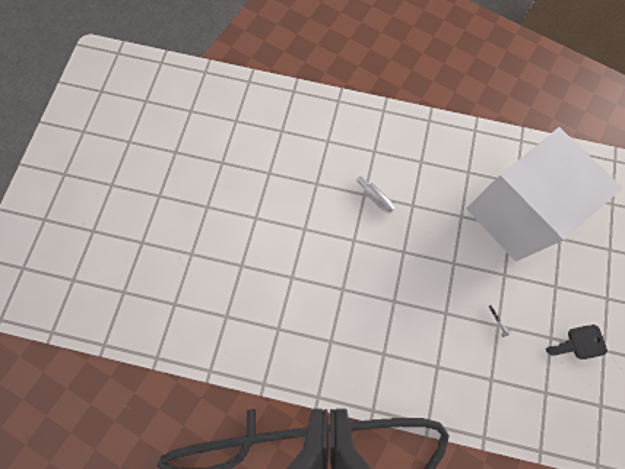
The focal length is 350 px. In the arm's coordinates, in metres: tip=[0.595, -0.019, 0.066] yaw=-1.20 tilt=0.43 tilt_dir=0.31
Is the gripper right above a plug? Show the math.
Plug: pixel (376, 195)
Where the gripper would land: (328, 393)
Error right in the picture ≈ 0.039 m
Error up in the picture ≈ 0.145 m
Picture right, in the arm's axes = (cos(yaw), sin(yaw)) = (cos(-1.20), sin(-1.20)) = (0.362, -0.932)
Picture up, in the arm's axes = (-sin(yaw), cos(yaw)) = (0.932, 0.362)
Move = error right × picture right + error up × picture up = 0.039 × (0.362, -0.932) + 0.145 × (0.932, 0.362) = (0.149, 0.016) m
New position = tip + move = (0.595, -0.019) + (0.149, 0.016) = (0.744, -0.003) m
Distance to move = √(0.149² + 0.016²) = 0.150 m
Lined up (within 0.02 m)? 0.150 ≥ 0.02, so no
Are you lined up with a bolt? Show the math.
Bolt: pixel (500, 322)
Where the gripper would land: (328, 393)
Error right in the picture ≈ 0.125 m
Error up in the picture ≈ 0.047 m
Picture right, in the arm's axes = (cos(yaw), sin(yaw)) = (cos(-1.20), sin(-1.20)) = (0.362, -0.932)
Picture up, in the arm's axes = (-sin(yaw), cos(yaw)) = (0.932, 0.362)
Move = error right × picture right + error up × picture up = 0.125 × (0.362, -0.932) + 0.047 × (0.932, 0.362) = (0.089, -0.099) m
New position = tip + move = (0.595, -0.019) + (0.089, -0.099) = (0.684, -0.118) m
Distance to move = √(0.089² + (-0.099)²) = 0.133 m
Lined up (within 0.02 m)? 0.133 ≥ 0.02, so no
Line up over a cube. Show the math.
Cube: pixel (543, 196)
Where the gripper would land: (328, 393)
Error right in the picture ≈ 0.137 m
Error up in the picture ≈ 0.121 m
Picture right, in the arm's axes = (cos(yaw), sin(yaw)) = (cos(-1.20), sin(-1.20)) = (0.362, -0.932)
Picture up, in the arm's axes = (-sin(yaw), cos(yaw)) = (0.932, 0.362)
Move = error right × picture right + error up × picture up = 0.137 × (0.362, -0.932) + 0.121 × (0.932, 0.362) = (0.162, -0.084) m
New position = tip + move = (0.595, -0.019) + (0.162, -0.084) = (0.757, -0.103) m
Distance to move = √(0.162² + (-0.084)²) = 0.182 m
Lined up to begin with (within 0.02 m)? 0.182 ≥ 0.02, so no
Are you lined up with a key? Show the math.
Key: pixel (581, 344)
Where the gripper would land: (328, 393)
Error right in the picture ≈ 0.184 m
Error up in the picture ≈ 0.031 m
Picture right, in the arm's axes = (cos(yaw), sin(yaw)) = (cos(-1.20), sin(-1.20)) = (0.362, -0.932)
Picture up, in the arm's axes = (-sin(yaw), cos(yaw)) = (0.932, 0.362)
Move = error right × picture right + error up × picture up = 0.184 × (0.362, -0.932) + 0.031 × (0.932, 0.362) = (0.096, -0.160) m
New position = tip + move = (0.595, -0.019) + (0.096, -0.160) = (0.691, -0.179) m
Distance to move = √(0.096² + (-0.160)²) = 0.187 m
Lined up (within 0.02 m)? 0.187 ≥ 0.02, so no
